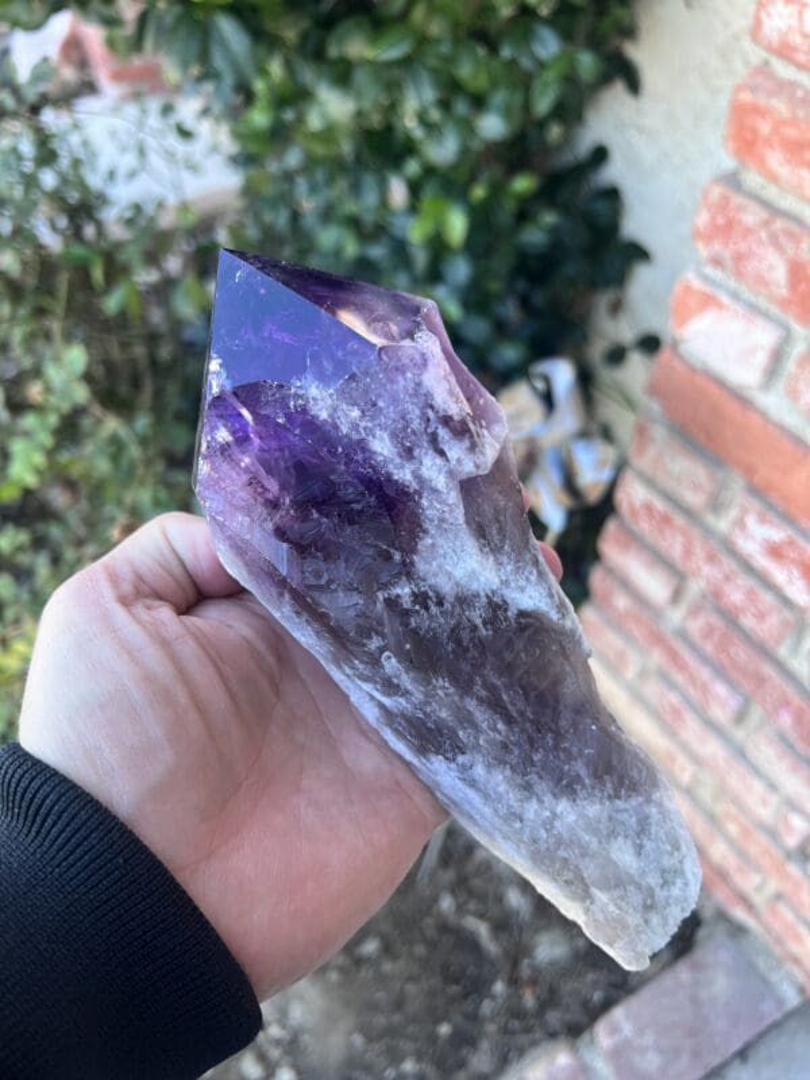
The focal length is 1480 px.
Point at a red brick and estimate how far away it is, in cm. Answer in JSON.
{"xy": [704, 560], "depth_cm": 91.9}
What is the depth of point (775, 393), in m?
0.813
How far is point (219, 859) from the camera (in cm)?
71.9
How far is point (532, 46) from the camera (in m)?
0.920
